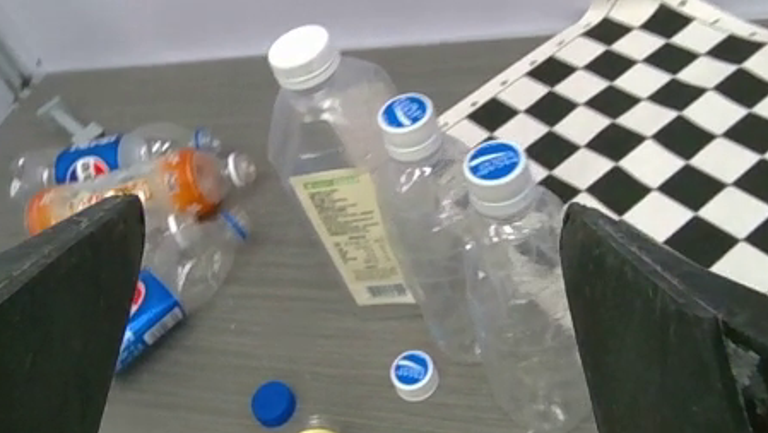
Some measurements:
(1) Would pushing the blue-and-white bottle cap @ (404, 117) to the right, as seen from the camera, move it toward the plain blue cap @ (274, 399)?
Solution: no
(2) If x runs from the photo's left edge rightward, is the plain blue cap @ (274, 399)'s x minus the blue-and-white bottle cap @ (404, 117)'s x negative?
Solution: yes
